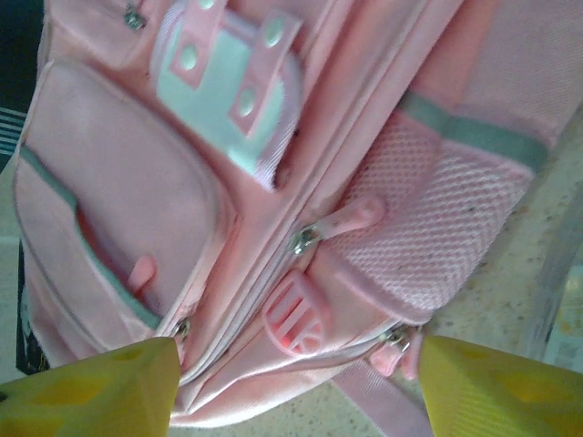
* **distance the spot at (329, 258) to the spot at (160, 157) (m):** 0.12
* **the spot at (69, 152) depth from viewpoint (m):** 0.26
* **distance from camera to the spot at (210, 105) (m):** 0.19
* **the spot at (69, 152) / the spot at (72, 188) distance (m):** 0.03
* **the spot at (105, 355) or the spot at (32, 38) in front:** spot at (105, 355)
